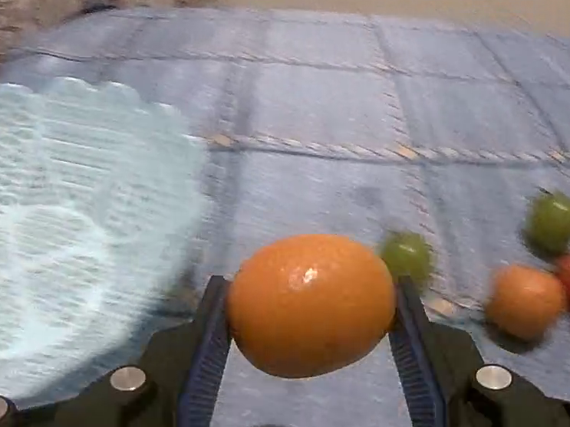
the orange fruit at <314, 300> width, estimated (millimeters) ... 39
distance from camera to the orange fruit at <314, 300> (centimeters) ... 10.0
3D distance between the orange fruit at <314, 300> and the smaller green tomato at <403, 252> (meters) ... 0.131
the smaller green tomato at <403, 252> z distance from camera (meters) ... 0.223
